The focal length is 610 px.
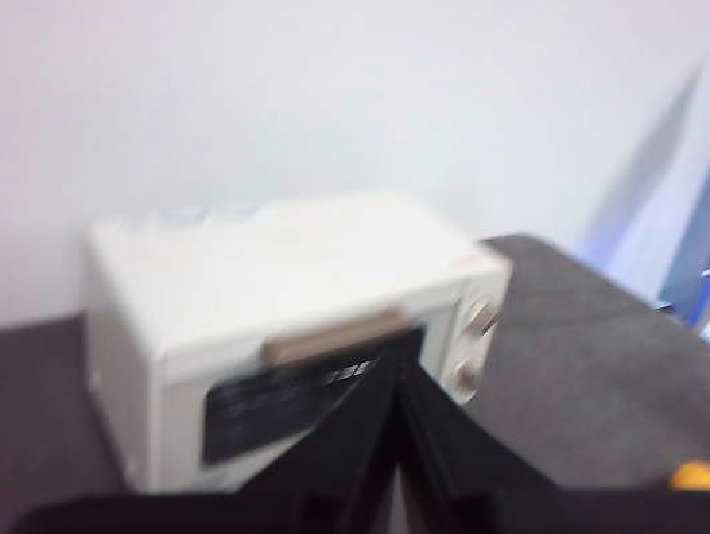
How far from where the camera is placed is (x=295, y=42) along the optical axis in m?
0.76

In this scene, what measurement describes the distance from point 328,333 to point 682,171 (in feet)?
4.50

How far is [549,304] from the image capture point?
99.6 centimetres

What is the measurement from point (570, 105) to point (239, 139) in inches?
26.51

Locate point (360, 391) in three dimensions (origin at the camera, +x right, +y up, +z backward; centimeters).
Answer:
(0.1, -2.2, -11.1)

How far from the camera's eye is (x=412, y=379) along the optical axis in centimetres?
11.6

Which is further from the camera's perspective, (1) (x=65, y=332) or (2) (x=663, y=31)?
(2) (x=663, y=31)

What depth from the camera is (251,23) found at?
28.43 inches

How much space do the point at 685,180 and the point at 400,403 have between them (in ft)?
5.58

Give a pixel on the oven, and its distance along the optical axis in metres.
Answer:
(279, 317), 0.484 metres

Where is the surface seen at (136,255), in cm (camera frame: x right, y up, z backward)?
(-18.4, 1.0, -53.2)

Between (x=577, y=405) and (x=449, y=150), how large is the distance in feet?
1.52

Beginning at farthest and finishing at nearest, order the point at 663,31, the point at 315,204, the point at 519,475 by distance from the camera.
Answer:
the point at 663,31 > the point at 315,204 > the point at 519,475

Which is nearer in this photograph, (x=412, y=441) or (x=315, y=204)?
(x=412, y=441)

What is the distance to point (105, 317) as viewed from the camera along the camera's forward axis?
0.53 metres

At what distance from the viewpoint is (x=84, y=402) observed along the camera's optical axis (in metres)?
0.67

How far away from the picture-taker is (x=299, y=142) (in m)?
0.84

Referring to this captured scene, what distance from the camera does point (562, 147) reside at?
119.1 centimetres
